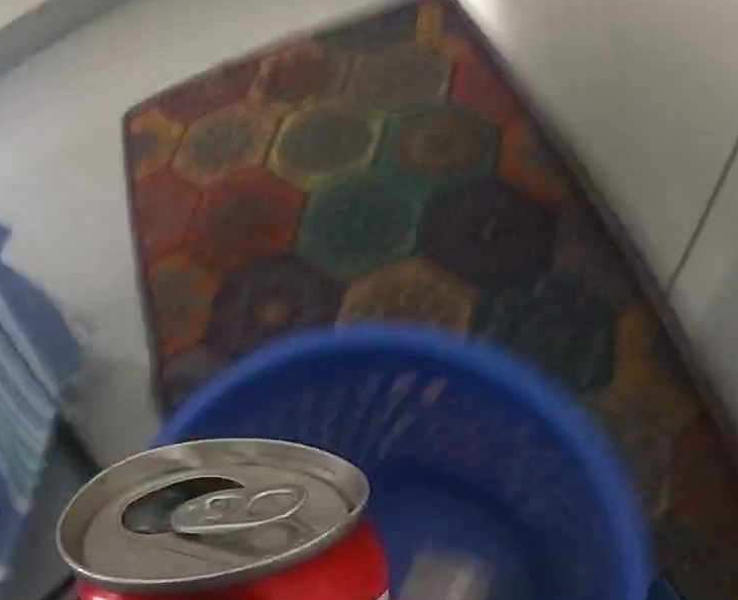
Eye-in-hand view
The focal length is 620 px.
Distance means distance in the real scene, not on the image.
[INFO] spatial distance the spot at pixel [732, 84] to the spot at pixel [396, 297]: 37 centimetres
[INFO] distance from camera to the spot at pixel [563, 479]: 29 centimetres
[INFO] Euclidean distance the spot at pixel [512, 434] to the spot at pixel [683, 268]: 20 centimetres
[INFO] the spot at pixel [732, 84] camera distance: 28 centimetres
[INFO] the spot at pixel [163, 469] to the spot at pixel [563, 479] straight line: 24 centimetres
